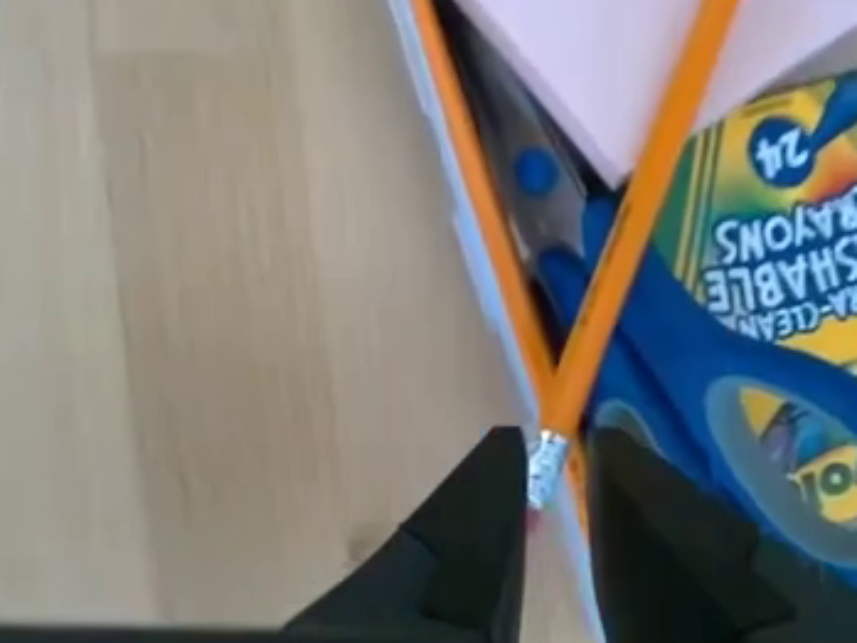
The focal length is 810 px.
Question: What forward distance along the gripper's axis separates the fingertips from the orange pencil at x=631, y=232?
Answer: Depth-wise, along the approach, the orange pencil at x=631, y=232 lies in front of the fingers by 6.3 cm.

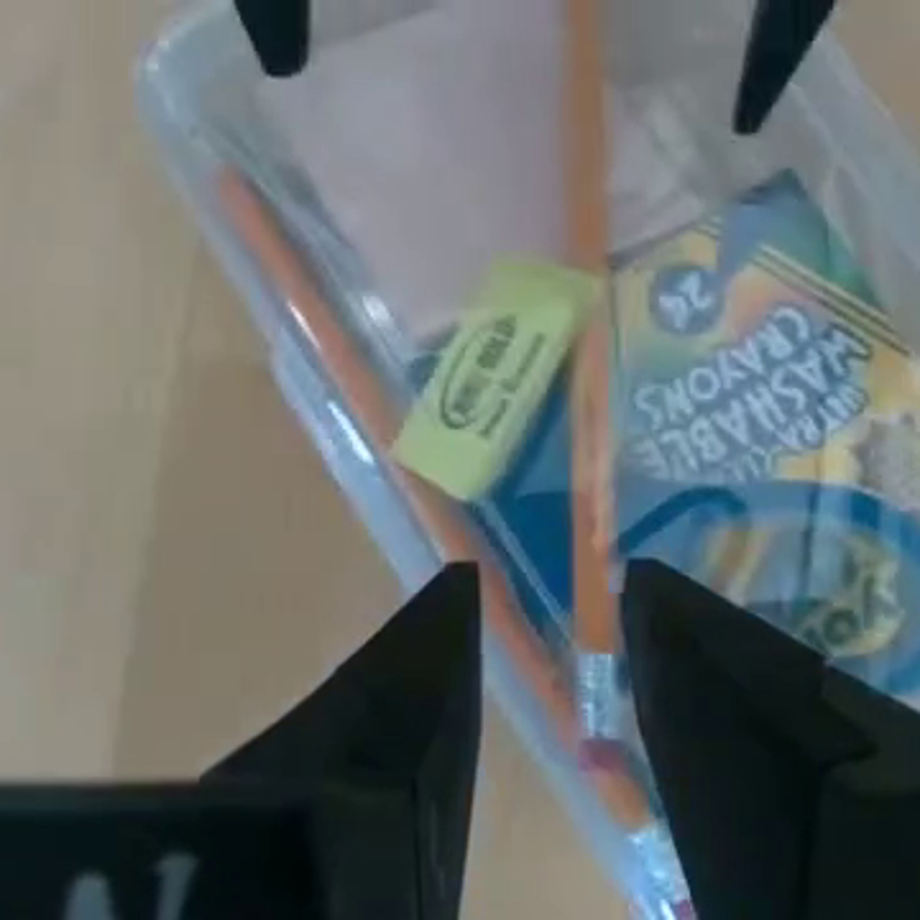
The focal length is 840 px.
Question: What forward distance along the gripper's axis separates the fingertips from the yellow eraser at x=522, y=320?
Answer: Depth-wise, along the approach, the yellow eraser at x=522, y=320 lies in front of the fingers by 8.5 cm.

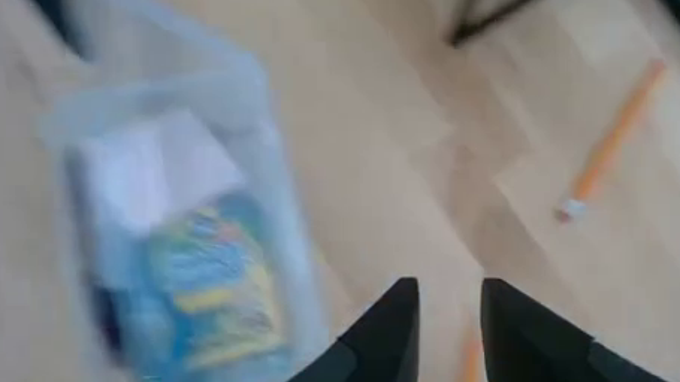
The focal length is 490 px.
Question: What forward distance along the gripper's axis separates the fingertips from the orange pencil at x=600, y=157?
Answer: Depth-wise, along the approach, the orange pencil at x=600, y=157 lies in front of the fingers by 29.7 cm.

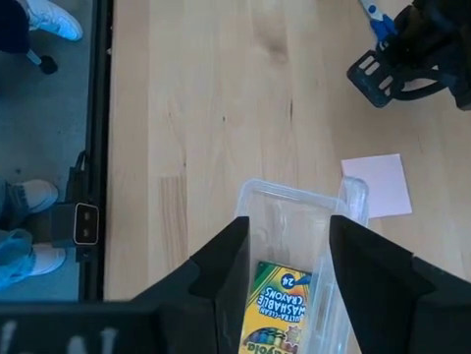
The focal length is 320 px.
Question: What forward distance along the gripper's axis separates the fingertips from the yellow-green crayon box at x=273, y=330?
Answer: Depth-wise, along the approach, the yellow-green crayon box at x=273, y=330 lies in front of the fingers by 16.0 cm.

